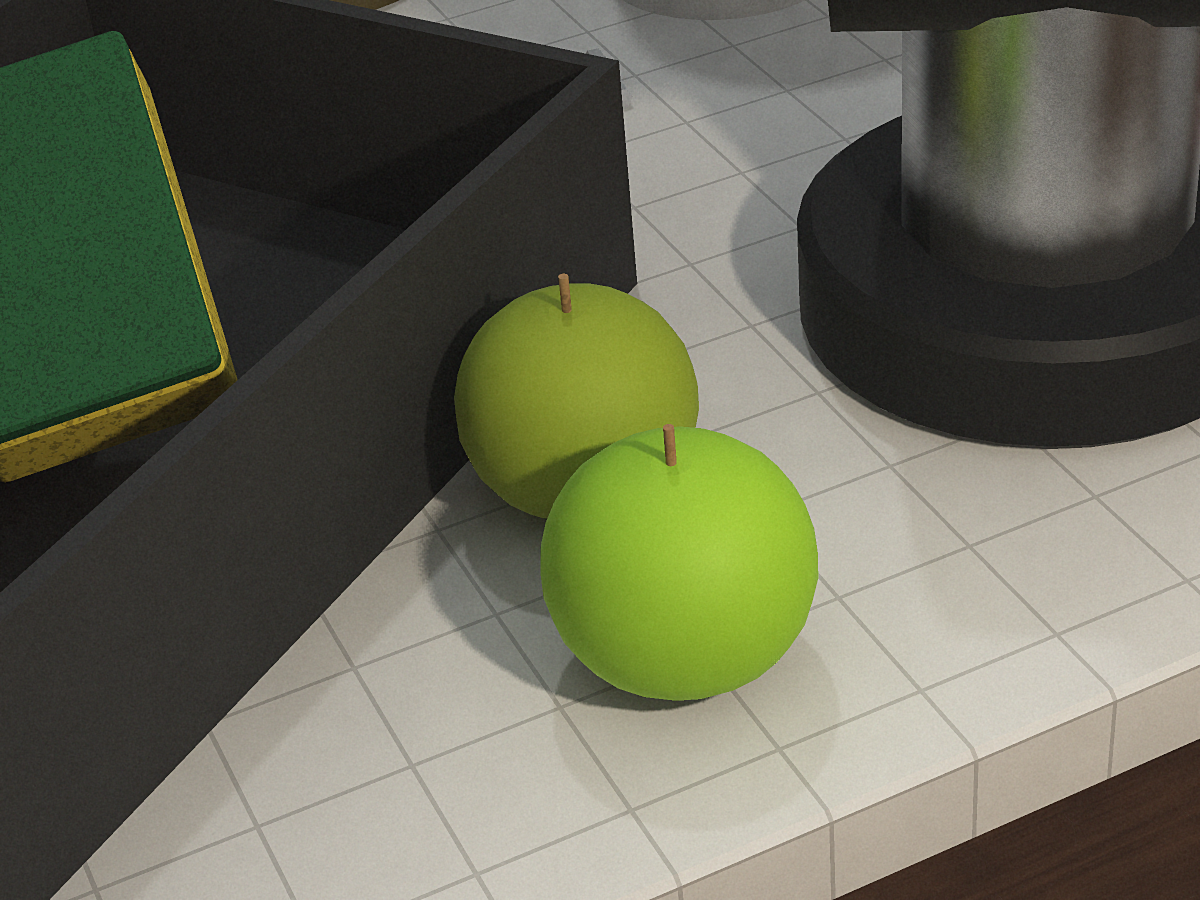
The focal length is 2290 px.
From the lens, the surface at column 1146, row 182 is about 59 cm away.
Seen from the camera, the surface at column 366, row 3 lies at a depth of 84 cm.
The distance from the surface at column 1057, row 836 to the surface at column 366, row 3 is 96 cm.
The image puts the surface at column 209, row 670 at a depth of 54 cm.
